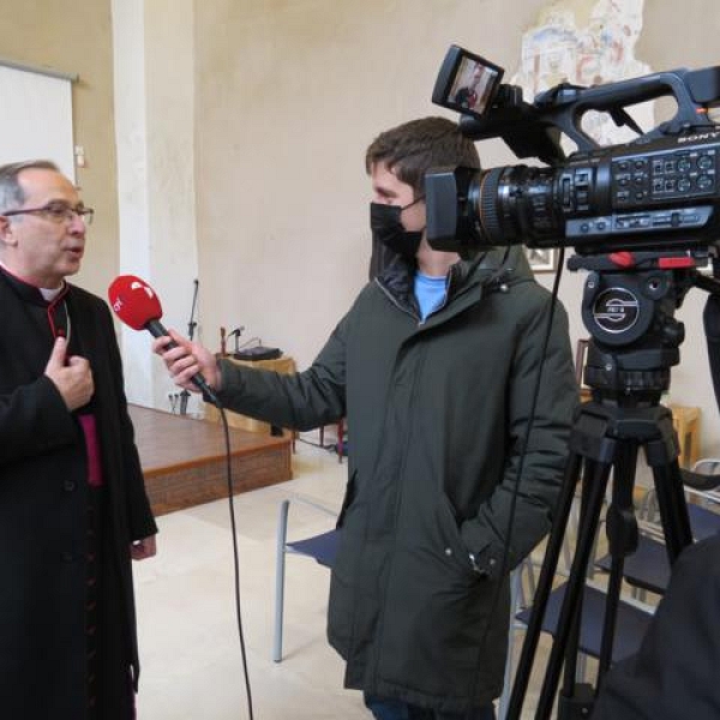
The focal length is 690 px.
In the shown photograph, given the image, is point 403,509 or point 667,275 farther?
point 403,509

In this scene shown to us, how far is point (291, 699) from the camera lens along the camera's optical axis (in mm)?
2025

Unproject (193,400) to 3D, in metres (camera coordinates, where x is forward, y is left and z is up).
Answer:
(5.96, 1.44, -0.35)

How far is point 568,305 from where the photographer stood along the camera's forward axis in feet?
12.0

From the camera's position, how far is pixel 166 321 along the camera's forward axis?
5.79 metres

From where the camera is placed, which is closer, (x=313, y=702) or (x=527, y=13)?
(x=313, y=702)

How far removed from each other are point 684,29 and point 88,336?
3.02m

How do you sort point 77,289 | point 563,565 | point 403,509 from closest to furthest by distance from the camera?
point 403,509
point 77,289
point 563,565

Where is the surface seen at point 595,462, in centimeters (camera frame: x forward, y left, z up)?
(75, -26, -11)

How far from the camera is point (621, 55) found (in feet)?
10.9

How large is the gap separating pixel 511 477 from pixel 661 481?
1.21ft

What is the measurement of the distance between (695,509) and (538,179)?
5.50ft

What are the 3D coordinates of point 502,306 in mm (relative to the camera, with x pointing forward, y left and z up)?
(1115, -231, 87)

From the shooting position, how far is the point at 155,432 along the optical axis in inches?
165

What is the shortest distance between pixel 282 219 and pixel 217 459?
88.3 inches

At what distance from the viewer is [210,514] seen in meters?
3.49

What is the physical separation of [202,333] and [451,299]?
511 centimetres

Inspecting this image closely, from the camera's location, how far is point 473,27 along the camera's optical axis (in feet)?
12.9

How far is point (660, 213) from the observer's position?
26.9 inches

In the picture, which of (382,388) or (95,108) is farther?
(95,108)

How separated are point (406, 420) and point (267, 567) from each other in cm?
197

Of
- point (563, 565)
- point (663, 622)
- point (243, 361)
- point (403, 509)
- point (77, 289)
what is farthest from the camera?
point (243, 361)

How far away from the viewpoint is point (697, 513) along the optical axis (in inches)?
81.0
